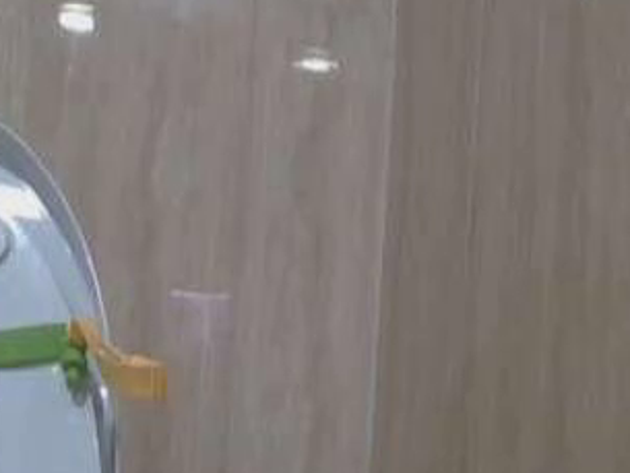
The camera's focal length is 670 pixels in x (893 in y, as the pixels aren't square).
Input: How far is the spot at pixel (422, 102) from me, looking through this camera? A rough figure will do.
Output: about 0.84 m
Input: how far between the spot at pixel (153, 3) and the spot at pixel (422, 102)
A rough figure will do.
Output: about 0.34 m
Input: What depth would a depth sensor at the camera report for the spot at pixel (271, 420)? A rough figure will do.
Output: about 0.79 m
